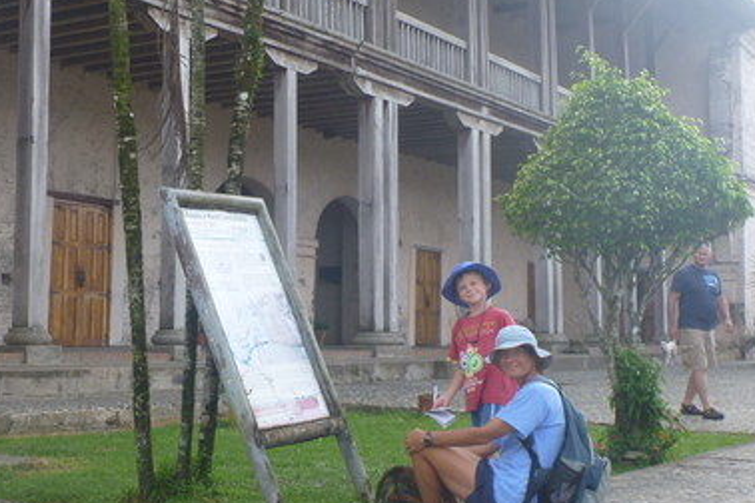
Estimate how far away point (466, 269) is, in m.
5.925
